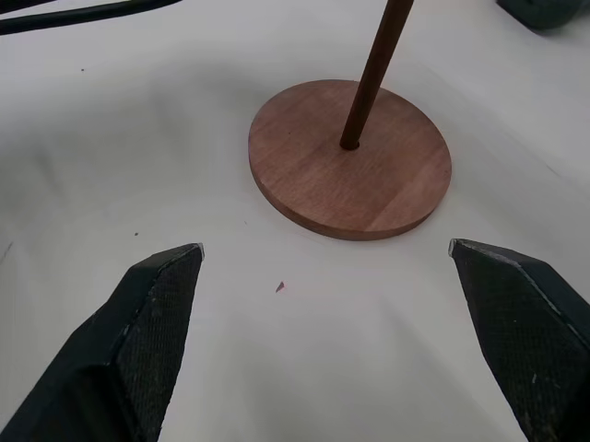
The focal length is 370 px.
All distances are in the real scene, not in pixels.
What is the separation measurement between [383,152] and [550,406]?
19.0 cm

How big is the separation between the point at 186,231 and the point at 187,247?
107mm

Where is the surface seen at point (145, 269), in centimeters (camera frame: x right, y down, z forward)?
(-3.0, 1.0, 7.6)

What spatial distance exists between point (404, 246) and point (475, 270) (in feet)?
0.399

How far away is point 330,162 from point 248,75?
0.107 m

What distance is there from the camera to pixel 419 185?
225 mm

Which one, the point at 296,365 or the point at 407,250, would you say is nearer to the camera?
the point at 296,365

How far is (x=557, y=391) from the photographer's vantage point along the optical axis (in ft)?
0.204

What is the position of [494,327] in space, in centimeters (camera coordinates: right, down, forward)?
(4.6, 2.4, 8.1)

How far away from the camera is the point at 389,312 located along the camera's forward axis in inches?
7.27

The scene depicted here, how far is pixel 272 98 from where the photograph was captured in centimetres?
25.3

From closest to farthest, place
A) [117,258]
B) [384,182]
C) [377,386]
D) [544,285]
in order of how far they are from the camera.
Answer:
[544,285]
[377,386]
[117,258]
[384,182]

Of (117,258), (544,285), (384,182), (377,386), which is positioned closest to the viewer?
(544,285)

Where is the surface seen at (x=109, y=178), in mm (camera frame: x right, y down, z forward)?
(-108, -25, 215)

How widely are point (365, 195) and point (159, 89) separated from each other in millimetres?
165

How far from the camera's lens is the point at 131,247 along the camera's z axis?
0.192 meters

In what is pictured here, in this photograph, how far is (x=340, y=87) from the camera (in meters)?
0.267

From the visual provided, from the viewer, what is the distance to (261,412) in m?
0.139

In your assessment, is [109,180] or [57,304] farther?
[109,180]

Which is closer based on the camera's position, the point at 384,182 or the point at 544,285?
the point at 544,285

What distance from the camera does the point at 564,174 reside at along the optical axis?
0.837ft

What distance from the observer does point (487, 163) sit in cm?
25.4

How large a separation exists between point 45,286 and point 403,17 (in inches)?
8.36
